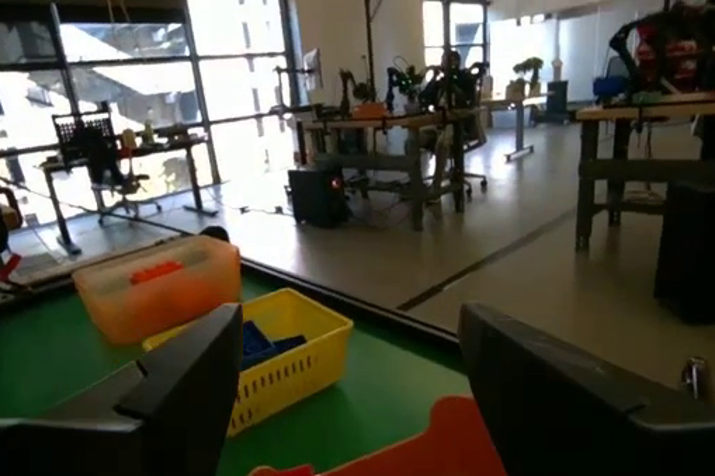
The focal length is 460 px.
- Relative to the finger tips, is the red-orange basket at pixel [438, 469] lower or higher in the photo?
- Lower.
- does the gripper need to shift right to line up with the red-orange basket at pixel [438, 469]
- Yes.
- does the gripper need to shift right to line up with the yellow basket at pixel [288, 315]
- No.
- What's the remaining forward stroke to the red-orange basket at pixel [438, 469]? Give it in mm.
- 120 mm.
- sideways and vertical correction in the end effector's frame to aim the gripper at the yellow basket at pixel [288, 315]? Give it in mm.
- 42 mm to the left, 168 mm down.
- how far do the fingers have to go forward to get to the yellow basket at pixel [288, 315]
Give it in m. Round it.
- 0.32 m.
